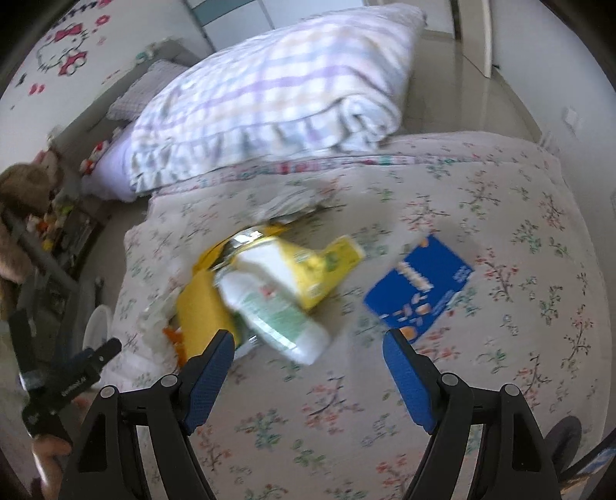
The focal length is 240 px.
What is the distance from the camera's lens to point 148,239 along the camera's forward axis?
1.232 ft

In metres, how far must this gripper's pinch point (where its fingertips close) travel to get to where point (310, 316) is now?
0.10

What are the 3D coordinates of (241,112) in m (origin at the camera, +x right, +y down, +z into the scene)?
(-0.093, -0.217, 0.263)

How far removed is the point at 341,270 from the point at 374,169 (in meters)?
0.17

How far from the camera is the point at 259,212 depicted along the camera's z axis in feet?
0.85

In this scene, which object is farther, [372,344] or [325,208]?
[325,208]

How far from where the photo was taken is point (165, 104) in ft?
1.19

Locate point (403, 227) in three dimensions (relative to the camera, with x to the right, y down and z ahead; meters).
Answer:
(0.101, -0.047, 0.240)

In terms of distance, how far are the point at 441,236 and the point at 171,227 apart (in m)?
0.41

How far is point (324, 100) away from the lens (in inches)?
8.05

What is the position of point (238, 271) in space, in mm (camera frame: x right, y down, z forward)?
(-64, 1, 210)

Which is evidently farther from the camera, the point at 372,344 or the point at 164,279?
the point at 164,279

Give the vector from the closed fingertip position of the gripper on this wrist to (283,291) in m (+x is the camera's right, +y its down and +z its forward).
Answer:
(-0.024, -0.019, 0.077)

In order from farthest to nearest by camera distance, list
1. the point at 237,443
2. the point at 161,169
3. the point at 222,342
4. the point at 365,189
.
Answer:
1. the point at 161,169
2. the point at 365,189
3. the point at 237,443
4. the point at 222,342

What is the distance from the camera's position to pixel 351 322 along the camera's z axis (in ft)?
0.69

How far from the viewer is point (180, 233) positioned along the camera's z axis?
346mm

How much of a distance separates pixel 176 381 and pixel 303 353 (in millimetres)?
128

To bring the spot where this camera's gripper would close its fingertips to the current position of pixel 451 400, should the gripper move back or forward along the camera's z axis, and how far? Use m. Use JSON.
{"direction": "back", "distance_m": 0.070}

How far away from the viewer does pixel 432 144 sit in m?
0.28

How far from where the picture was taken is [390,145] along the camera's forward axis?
29.5cm

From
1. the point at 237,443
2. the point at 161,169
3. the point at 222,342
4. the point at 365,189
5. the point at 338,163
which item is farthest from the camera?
the point at 161,169

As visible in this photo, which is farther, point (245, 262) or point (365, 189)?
point (365, 189)

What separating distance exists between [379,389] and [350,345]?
0.05 meters

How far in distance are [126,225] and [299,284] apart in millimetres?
1437

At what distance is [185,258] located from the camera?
1.042 ft

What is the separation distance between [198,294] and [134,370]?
0.21m

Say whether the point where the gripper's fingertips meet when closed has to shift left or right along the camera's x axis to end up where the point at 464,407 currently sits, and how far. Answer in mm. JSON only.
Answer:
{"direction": "right", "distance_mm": 48}
